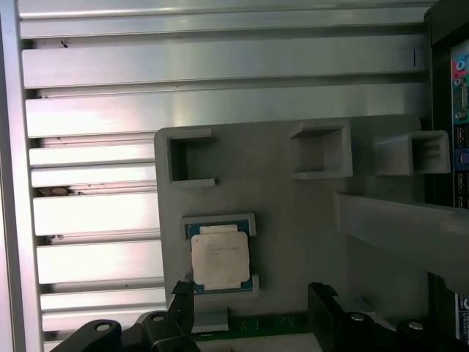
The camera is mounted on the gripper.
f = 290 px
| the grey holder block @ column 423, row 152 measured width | 2.8cm. |
